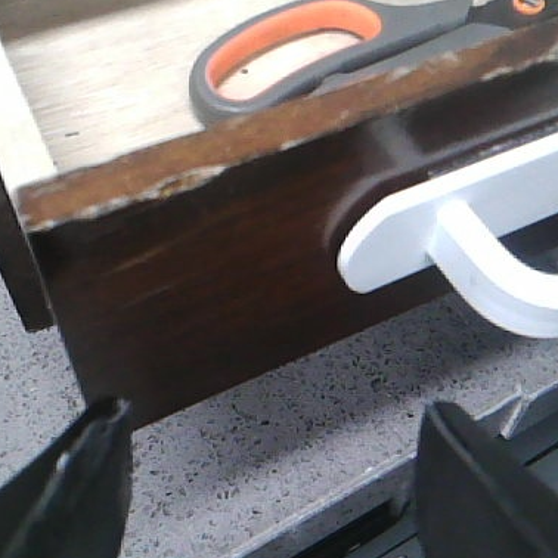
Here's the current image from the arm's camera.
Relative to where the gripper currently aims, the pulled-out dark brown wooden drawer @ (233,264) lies 7 millimeters left and 21 millimeters up.
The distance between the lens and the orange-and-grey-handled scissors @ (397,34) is 264 millimeters.
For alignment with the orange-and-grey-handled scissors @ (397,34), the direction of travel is right.
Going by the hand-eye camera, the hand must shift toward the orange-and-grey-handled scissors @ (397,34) up.
